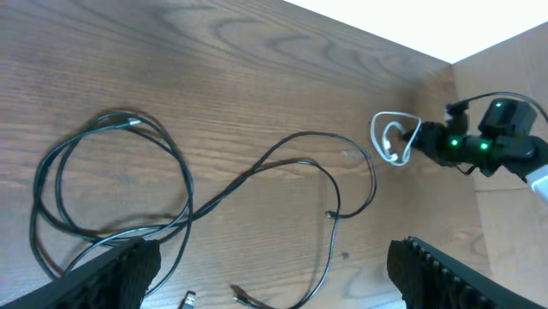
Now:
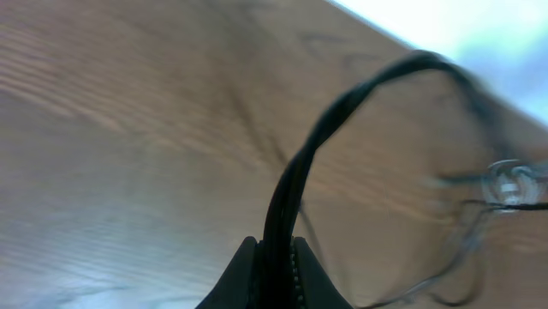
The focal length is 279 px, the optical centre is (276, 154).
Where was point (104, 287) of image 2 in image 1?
out of view
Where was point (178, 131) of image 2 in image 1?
[7, 163]
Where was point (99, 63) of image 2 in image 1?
out of view
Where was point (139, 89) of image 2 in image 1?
out of view
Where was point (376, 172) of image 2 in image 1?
[278, 141]
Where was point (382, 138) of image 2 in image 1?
[276, 104]
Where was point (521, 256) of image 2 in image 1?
[429, 177]
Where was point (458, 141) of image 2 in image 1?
[353, 88]
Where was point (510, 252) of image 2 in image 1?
[420, 177]
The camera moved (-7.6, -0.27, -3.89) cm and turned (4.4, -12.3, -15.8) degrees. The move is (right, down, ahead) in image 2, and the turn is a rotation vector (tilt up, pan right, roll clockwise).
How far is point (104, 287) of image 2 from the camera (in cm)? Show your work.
Same point in image 1: out of view, so can't triangulate
Depth by eye ≈ 33.2 cm
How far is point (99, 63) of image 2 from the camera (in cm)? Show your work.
Same point in image 1: out of view, so can't triangulate
Depth by eye ≈ 35.7 cm
